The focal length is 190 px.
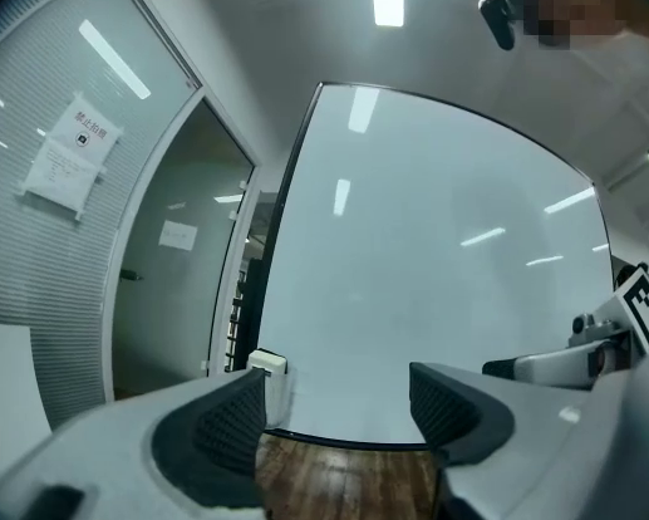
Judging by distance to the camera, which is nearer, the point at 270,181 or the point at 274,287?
the point at 274,287

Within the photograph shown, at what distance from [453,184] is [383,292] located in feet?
0.93

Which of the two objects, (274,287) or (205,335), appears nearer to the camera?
(274,287)

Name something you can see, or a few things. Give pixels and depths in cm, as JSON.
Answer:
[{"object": "box", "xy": [270, 367], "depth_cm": 23.1}]

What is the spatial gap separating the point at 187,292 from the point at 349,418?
1.48 meters

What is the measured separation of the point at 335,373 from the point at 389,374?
3.68 inches

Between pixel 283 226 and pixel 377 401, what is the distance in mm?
360

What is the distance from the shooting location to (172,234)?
1.12 metres

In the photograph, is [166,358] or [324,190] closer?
[324,190]

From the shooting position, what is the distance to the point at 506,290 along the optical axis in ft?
0.94

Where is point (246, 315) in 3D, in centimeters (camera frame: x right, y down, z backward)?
(-13.7, 9.6, -30.9)

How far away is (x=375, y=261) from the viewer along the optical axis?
1.064 ft

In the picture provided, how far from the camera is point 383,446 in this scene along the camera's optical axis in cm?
24.0

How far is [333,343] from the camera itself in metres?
0.30

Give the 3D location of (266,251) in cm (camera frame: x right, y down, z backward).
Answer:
(-10.6, -1.6, -34.2)

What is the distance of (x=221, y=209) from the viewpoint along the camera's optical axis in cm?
151.9

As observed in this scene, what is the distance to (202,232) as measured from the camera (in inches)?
54.01

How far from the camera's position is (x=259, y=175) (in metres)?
1.81
